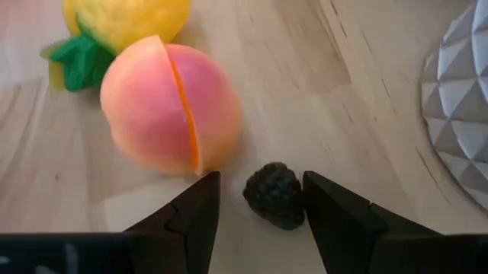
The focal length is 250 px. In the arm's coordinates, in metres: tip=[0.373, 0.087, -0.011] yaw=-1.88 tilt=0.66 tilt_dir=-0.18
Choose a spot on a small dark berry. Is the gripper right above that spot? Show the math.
Small dark berry: at (275, 193)
Where the gripper would land: (267, 180)
Error right in the picture ≈ 0.003 m
Error up in the picture ≈ -0.006 m
Picture right, in the arm's axes = (cos(yaw), sin(yaw)) = (cos(-1.88), sin(-1.88)) = (-0.304, -0.953)
Picture up, in the arm's axes = (-sin(yaw), cos(yaw)) = (0.953, -0.304)
Move = error right · picture right + error up · picture up = 0.003 · (-0.304, -0.953) + (-0.006) · (0.953, -0.304) = (-0.007, -0.001) m
New position = tip + move = (0.373, 0.087) + (-0.007, -0.001) = (0.366, 0.086) m
Length of the move = √((-0.007)² + (-0.001)²) = 0.007 m
Lined up (within 0.02 m)? 0.007 < 0.02, so yes
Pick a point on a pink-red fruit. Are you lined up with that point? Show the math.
Pink-red fruit: at (171, 106)
Where the gripper would land: (267, 180)
Error right in the picture ≈ -0.031 m
Error up in the picture ≈ 0.021 m
Picture right, in the arm's axes = (cos(yaw), sin(yaw)) = (cos(-1.88), sin(-1.88)) = (-0.304, -0.953)
Picture up, in the arm's axes = (-sin(yaw), cos(yaw)) = (0.953, -0.304)
Move = error right · picture right + error up · picture up = -0.031 · (-0.304, -0.953) + 0.021 · (0.953, -0.304) = (0.029, 0.023) m
New position = tip + move = (0.373, 0.087) + (0.029, 0.023) = (0.402, 0.110) m
Length of the move = √(0.029² + 0.023²) = 0.037 m
Lined up (within 0.02 m)? 0.037 ≥ 0.02, so no
